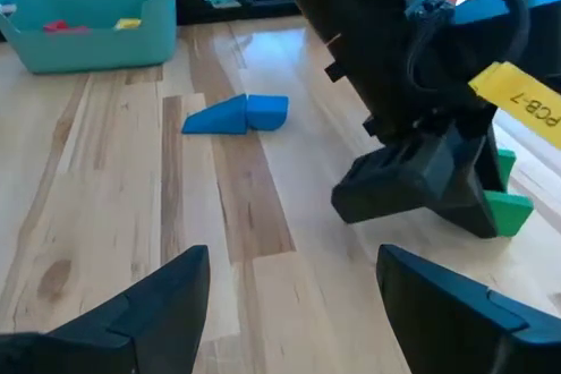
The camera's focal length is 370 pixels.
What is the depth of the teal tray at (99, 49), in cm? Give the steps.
Actual span ~ 18.5 cm
Opposite edges: (2, 32), (175, 32)
Span in the image = 175 - 2 = 173 px
Distance from the camera = focal length * actual span / span in the image = 370 * 18.5 / 173 = 39.6 cm
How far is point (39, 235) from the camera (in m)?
0.254
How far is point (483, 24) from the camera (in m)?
0.176
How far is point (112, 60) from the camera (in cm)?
43.6
